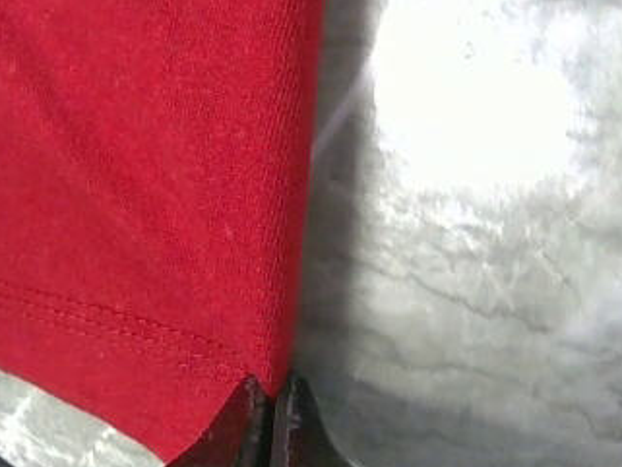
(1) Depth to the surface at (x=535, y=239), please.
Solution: 11.5 cm
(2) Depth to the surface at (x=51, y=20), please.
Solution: 15.0 cm
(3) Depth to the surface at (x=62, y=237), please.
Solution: 16.9 cm
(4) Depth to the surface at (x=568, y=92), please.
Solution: 10.6 cm
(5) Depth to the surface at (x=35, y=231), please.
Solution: 17.3 cm
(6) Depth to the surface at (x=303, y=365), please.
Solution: 14.6 cm
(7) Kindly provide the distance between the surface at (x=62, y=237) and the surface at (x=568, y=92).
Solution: 11.2 cm
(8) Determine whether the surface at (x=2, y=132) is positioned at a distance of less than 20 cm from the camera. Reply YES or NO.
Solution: YES
